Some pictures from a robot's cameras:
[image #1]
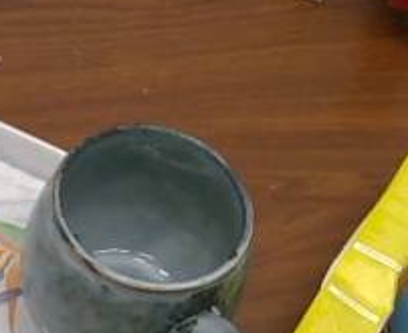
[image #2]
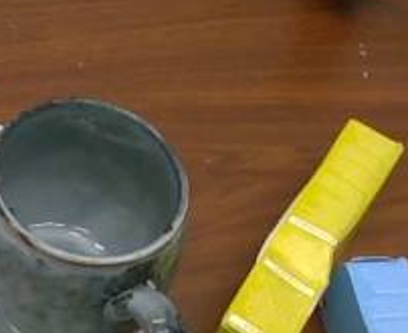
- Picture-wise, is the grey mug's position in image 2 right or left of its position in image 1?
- Left.
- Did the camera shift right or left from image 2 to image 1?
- Left.
